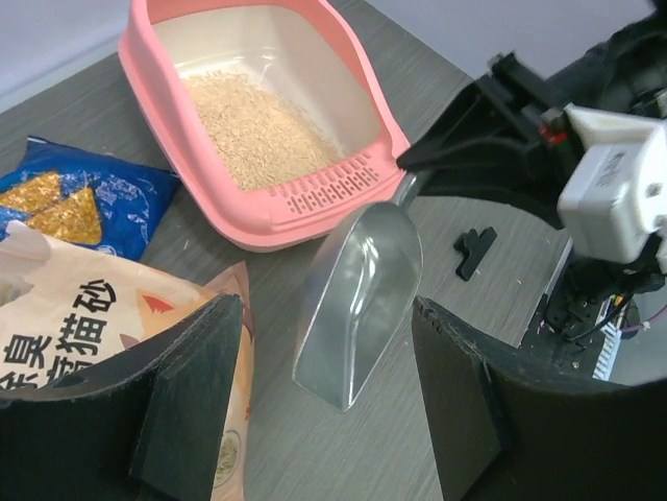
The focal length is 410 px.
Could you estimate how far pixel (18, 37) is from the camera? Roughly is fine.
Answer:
It's about 51 centimetres away.
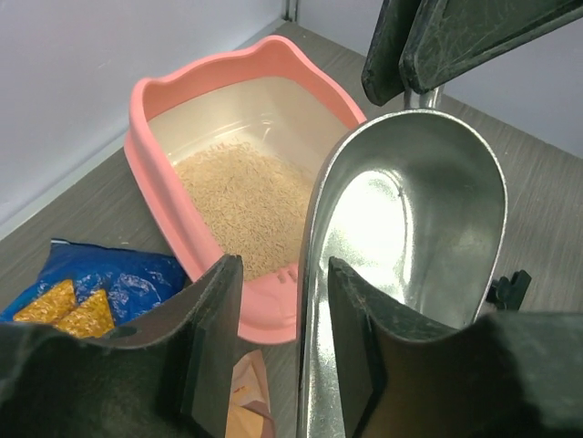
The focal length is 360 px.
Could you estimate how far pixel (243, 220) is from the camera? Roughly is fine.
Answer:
It's about 49 centimetres away.
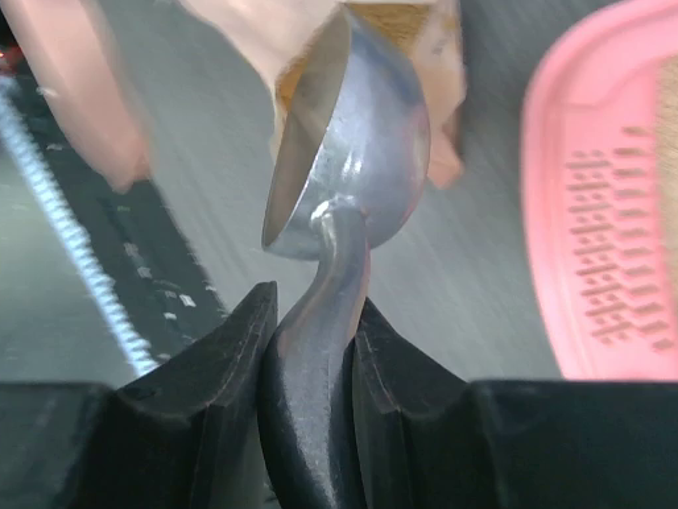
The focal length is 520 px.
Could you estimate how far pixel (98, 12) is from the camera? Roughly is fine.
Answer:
It's about 47 centimetres away.
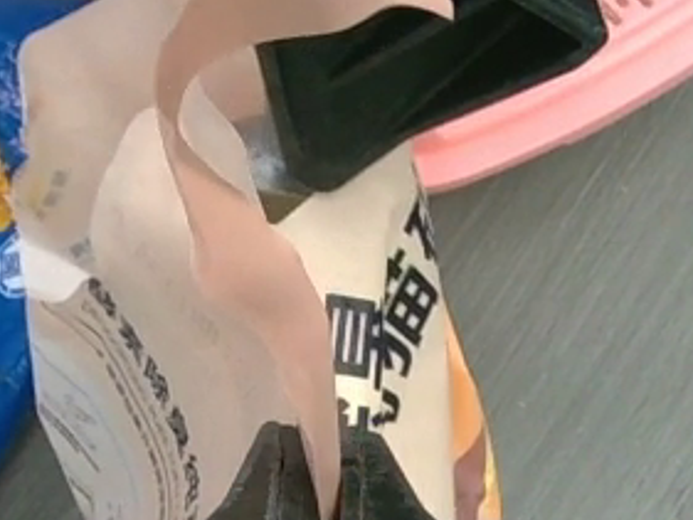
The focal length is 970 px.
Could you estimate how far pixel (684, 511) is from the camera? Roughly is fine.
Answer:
It's about 38 centimetres away.
